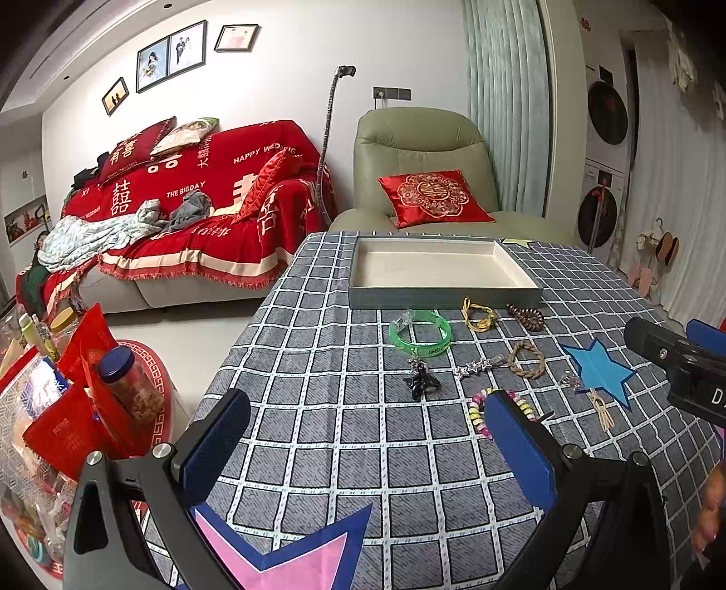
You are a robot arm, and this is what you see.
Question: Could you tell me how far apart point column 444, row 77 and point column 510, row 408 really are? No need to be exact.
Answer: 2166 mm.

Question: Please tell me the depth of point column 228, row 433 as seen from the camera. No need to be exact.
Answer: 84 mm.

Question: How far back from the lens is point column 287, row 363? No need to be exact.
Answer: 303 mm.

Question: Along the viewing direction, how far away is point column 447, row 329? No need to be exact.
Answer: 330 mm.

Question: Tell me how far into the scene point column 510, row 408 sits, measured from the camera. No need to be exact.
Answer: 86 mm.

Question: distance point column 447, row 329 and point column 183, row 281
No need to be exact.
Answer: 1225 mm.

